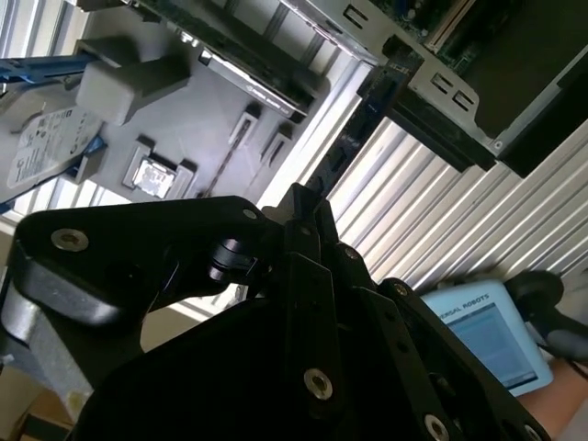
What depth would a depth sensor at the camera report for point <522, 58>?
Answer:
9.4 inches
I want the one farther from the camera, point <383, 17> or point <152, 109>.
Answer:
point <152, 109>
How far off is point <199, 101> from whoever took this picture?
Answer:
13.4 inches
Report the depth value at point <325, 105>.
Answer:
13.8 inches
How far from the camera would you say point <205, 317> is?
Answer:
19.1 inches
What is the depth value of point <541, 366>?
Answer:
18.7 inches
